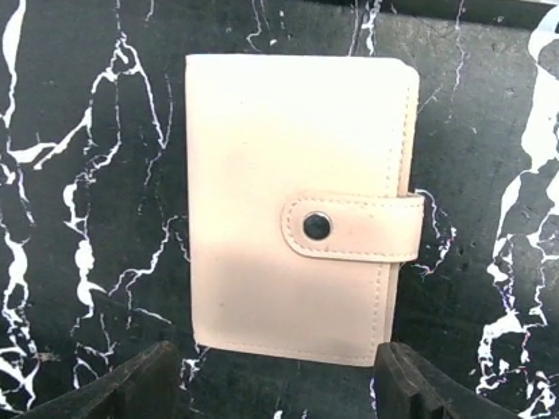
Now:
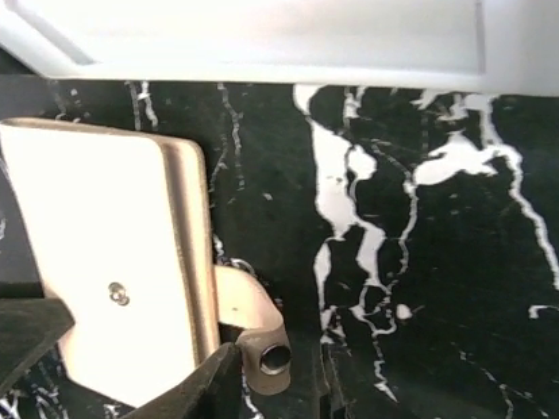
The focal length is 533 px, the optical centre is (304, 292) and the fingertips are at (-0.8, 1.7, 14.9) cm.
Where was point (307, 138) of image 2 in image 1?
[529, 80]
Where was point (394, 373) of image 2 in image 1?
[551, 297]
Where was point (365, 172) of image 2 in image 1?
out of view
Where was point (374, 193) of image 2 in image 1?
out of view
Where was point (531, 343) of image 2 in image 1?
out of view
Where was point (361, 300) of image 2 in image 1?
[539, 228]
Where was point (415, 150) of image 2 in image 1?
out of view
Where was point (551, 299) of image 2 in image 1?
out of view
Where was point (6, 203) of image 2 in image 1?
[129, 124]
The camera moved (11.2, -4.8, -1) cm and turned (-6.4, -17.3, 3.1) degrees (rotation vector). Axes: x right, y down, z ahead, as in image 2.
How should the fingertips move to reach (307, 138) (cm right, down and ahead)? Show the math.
Same point in image 1: (529, 80)
Lens distortion: small
Corrected for the turn = (529, 80) rotated by (6.4, 17.3, -3.1) degrees = (760, -68)
Disparity in x = 760 - 307 = 453 px
Pixels from centre = 760 - 304 = 456 px
Depth = (focal length * move right - pixels from centre * move ahead) / disparity = (533 * 11.2 - 456 * (-1)) / 453 = (5969.6 - (-456)) / 453 = 6425.6 / 453 = 14.2 cm
Right of the camera = (x - centre x) * depth / focal length = (307 - 304) * 14.2 / 533 = 0.1 cm
Down from the camera = (y - centre y) * depth / focal length = (138 - 292) * 14.2 / 533 = -4.1 cm
From the fingertips = (right, down, depth) - fingertips = (0.1, -4.1, 14.2) - (-0.8, 1.7, 14.9) = (0.9, -5.8, -0.7) cm
Is that point where the fingertips would close? no
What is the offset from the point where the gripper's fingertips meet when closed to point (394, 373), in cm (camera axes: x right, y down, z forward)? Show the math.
Same point in image 1: (551, 297)
Lens distortion: small
Corrected for the turn = (551, 297) rotated by (6.4, 17.3, -3.1) degrees = (788, 210)
Disparity in x = 788 - 394 = 394 px
Pixels from centre = 788 - 304 = 484 px
Depth = (focal length * move right - pixels from centre * move ahead) / disparity = (533 * 11.2 - 484 * (-1)) / 394 = (5969.6 - (-484)) / 394 = 6453.6 / 394 = 16.4 cm
Right of the camera = (x - centre x) * depth / focal length = (394 - 304) * 16.4 / 533 = 2.8 cm
Down from the camera = (y - centre y) * depth / focal length = (373 - 292) * 16.4 / 533 = 2.5 cm
From the fingertips = (right, down, depth) - fingertips = (2.8, 2.5, 16.4) - (-0.8, 1.7, 14.9) = (3.6, 0.8, 1.5) cm
Is that point where the fingertips would close? maybe
